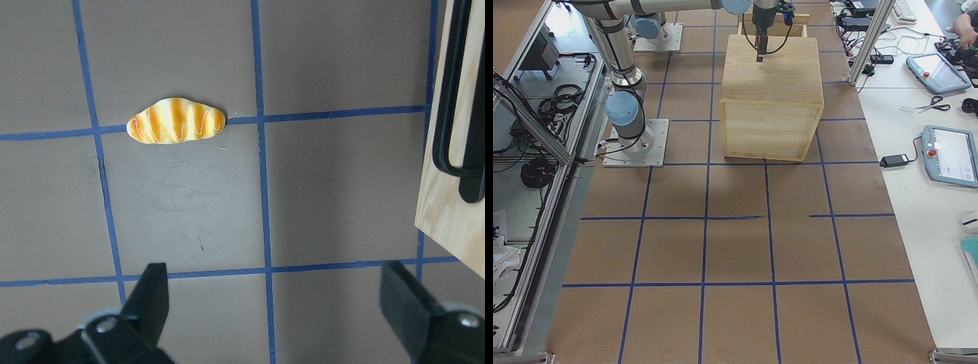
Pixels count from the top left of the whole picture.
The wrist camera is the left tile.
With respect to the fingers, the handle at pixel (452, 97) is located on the right.
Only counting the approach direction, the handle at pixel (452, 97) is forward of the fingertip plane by 142mm.
